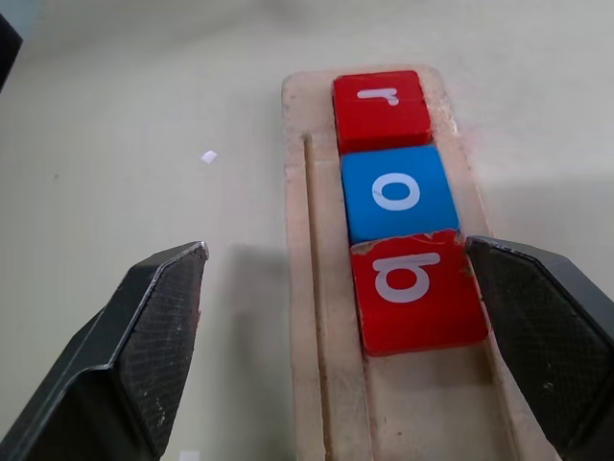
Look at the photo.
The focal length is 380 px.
(1) how far away is the spot at <571, 333> from the camera in this shot
Options: 35 mm | 115 mm | 209 mm | 63 mm
Solution: 63 mm
(2) Calculate the distance from the spot at <475, 138> to the spot at <276, 141>.
Options: 34 mm | 70 mm | 49 mm | 24 mm
Solution: 70 mm
(3) depth from camera for the spot at <482, 258>
Options: 192 mm | 94 mm | 391 mm | 46 mm
Solution: 94 mm
(4) Measure how far the spot at <435, 167> and the spot at <472, 34> are from each other.
Options: 35 mm | 76 mm | 166 mm
Solution: 76 mm
(5) Tell me how far it is between the spot at <482, 258> and the spot at <343, 415>.
Options: 30 mm | 52 mm
Solution: 52 mm
(6) Judge whether the spot at <343, 415> lies more than 40 mm away from the camera.
Options: No | Yes
Solution: Yes
(7) From where this photo was taken, how far away is the spot at <435, 167>?
Options: 444 mm | 116 mm | 227 mm | 867 mm
Solution: 116 mm
(8) If I'm looking through this camera, how far away is the spot at <472, 34>?
Options: 152 mm | 46 mm | 102 mm | 69 mm
Solution: 152 mm
